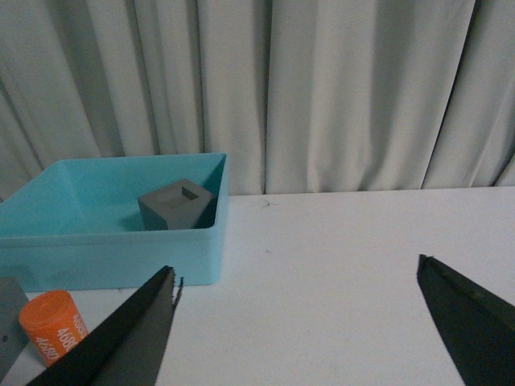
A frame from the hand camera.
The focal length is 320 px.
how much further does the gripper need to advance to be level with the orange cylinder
Along where the gripper points, the separation between its tips and the orange cylinder is 12.9 centimetres.
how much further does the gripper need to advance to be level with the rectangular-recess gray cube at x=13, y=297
Along where the gripper points, the separation between its tips and the rectangular-recess gray cube at x=13, y=297 is 16.9 centimetres.
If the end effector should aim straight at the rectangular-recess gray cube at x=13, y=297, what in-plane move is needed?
The planar move that aligns the end effector with the rectangular-recess gray cube at x=13, y=297 is 27.7 centimetres left and 20.1 centimetres down.
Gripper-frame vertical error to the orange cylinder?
In the end effector frame, the vertical misalignment between the approach axis and the orange cylinder is 18.6 centimetres down.
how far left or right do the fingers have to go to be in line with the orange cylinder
The left/right displacement of the orange cylinder relative to the tool tip is 20.8 centimetres left.
